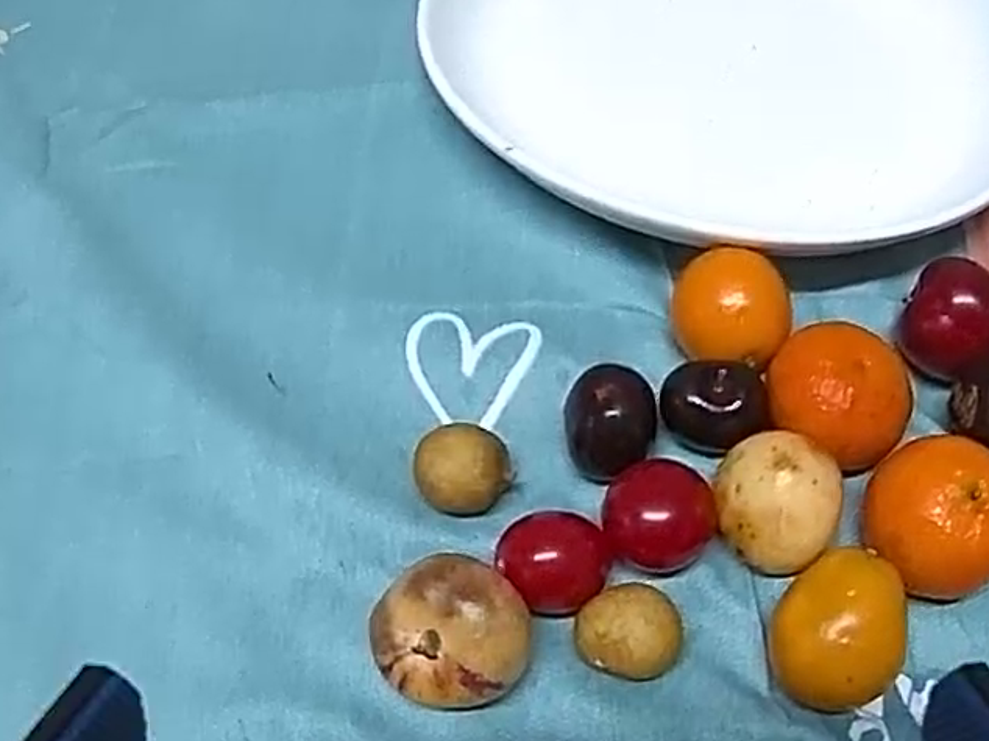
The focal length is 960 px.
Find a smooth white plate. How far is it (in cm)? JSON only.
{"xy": [735, 56], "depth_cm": 37.9}
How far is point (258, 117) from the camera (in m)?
0.369
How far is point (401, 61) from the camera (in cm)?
38.3
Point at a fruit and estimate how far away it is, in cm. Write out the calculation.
Location: (782, 470)
Opposite edges: (729, 545), (827, 455)
Size in pixels = sqrt((827 - 729)^2 + (545 - 455)^2) = 133 px
Real size: about 3.5 cm
Depth = focal length * real size / size in pixels = 960 * 3.5 / 133 = 25.3 cm
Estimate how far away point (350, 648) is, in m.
0.256
